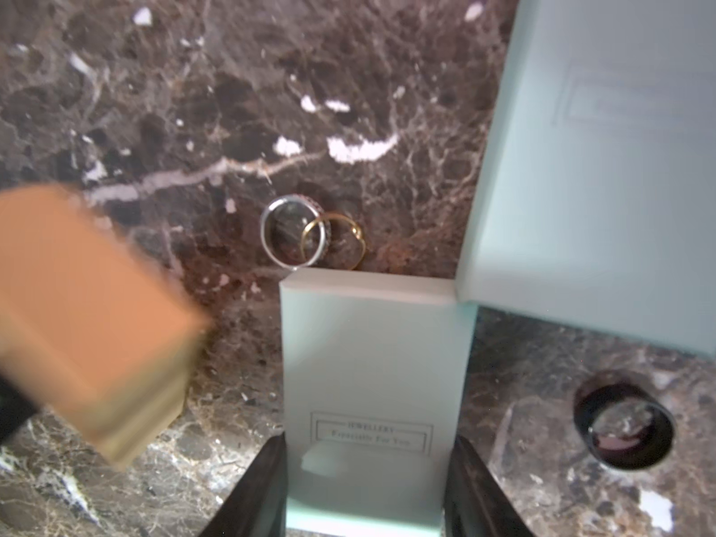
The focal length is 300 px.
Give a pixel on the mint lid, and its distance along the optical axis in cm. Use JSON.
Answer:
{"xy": [376, 354], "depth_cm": 7.9}

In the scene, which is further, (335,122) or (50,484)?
(50,484)

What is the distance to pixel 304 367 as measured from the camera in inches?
3.24

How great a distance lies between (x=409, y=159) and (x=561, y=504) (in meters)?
0.12

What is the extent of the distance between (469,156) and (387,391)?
0.07 m

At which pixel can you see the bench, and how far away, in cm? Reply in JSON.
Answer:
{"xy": [125, 92], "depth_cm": 10.4}

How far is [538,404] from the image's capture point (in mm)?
95

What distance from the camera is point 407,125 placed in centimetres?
8.8

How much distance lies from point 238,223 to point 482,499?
10.2 centimetres

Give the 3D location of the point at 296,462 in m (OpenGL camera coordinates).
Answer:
(-0.018, -0.054, -0.089)

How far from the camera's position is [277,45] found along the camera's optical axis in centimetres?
9.2

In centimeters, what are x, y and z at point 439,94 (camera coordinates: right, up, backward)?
(2.3, 4.6, -8.5)

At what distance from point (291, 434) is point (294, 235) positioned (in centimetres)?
5.7

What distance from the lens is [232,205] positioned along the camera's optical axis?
4.10 inches

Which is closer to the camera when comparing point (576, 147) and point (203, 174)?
point (576, 147)

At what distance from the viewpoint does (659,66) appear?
1.99 inches

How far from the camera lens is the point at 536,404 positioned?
9.5 cm

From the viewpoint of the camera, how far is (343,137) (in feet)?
0.30
